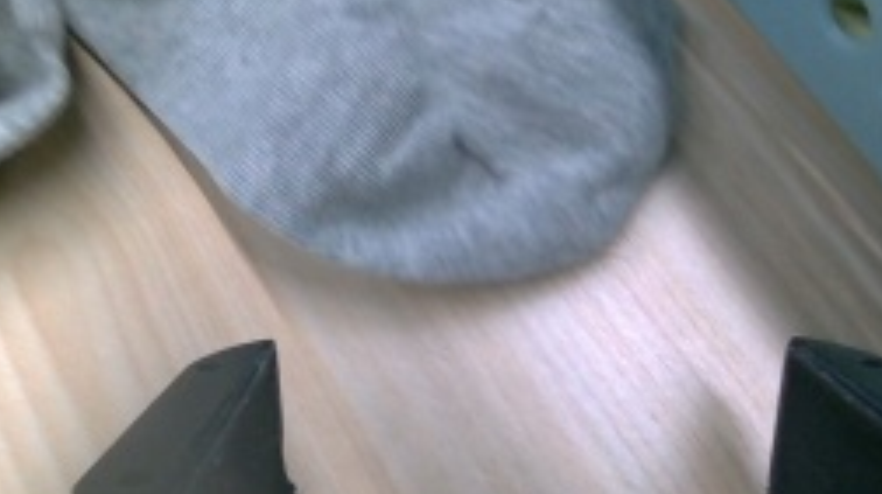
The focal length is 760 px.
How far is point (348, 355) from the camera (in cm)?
12.8
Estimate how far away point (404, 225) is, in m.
0.119
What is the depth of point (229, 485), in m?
0.079
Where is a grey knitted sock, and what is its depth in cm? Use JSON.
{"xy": [404, 71], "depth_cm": 11.5}
